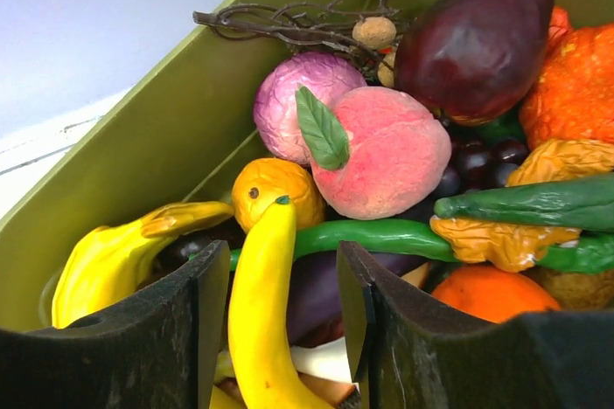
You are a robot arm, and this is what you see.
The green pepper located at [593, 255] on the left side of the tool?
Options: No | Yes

No

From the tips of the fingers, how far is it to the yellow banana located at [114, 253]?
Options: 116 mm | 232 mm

116 mm

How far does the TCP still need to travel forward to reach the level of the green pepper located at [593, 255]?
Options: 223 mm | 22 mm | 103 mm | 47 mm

22 mm

